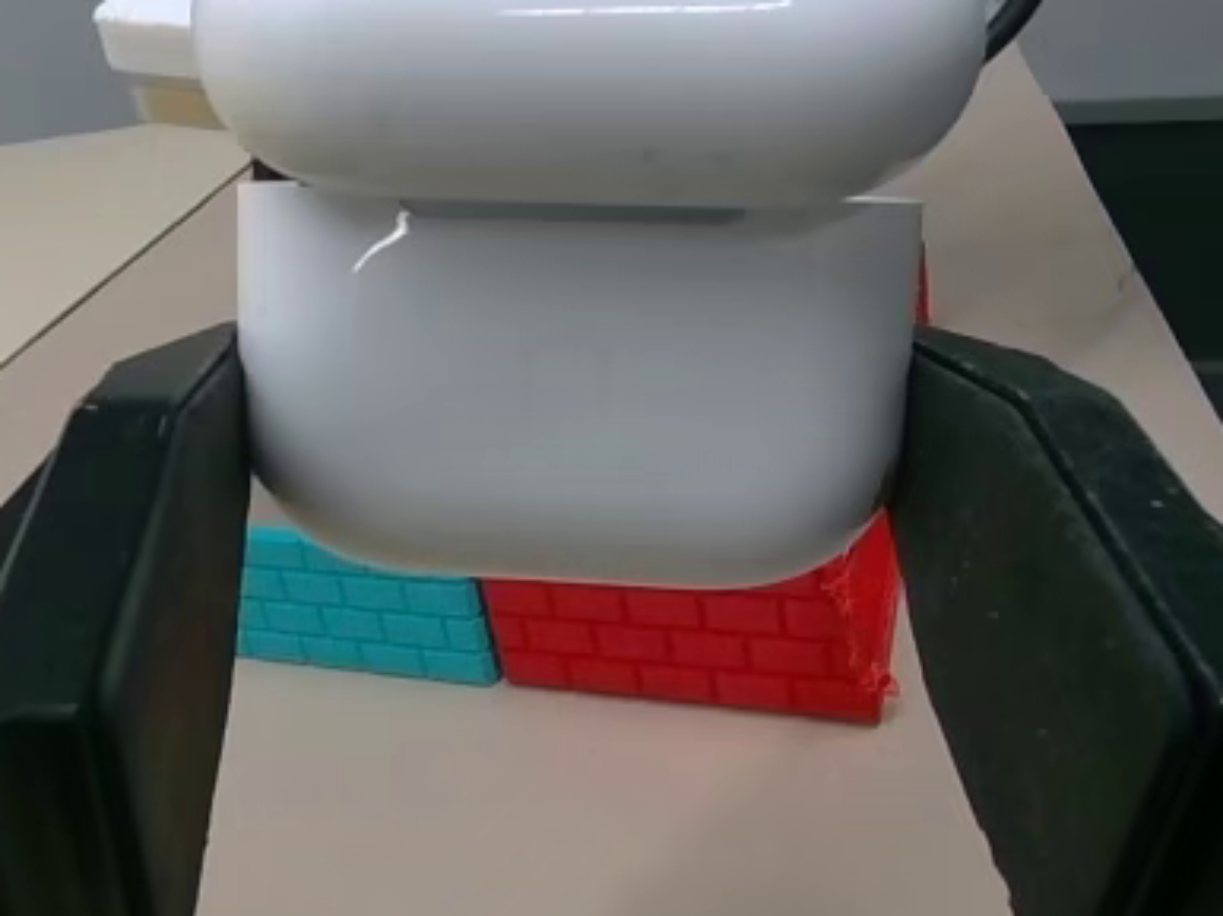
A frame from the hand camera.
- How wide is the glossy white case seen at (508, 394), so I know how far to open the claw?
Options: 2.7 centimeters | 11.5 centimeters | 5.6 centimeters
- 2.7 centimeters
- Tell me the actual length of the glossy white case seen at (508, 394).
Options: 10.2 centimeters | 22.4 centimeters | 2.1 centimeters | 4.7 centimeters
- 4.7 centimeters
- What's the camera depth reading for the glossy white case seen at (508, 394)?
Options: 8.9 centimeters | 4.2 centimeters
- 8.9 centimeters
